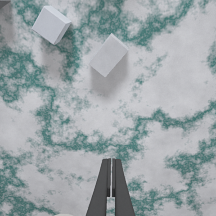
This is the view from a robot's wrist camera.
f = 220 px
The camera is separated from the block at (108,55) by 31.3 centimeters.
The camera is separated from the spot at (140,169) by 43.1 centimeters.
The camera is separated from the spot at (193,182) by 44.1 centimeters.
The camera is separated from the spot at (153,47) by 32.9 centimeters.
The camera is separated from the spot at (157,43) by 32.7 centimeters.
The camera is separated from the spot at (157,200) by 46.6 centimeters.
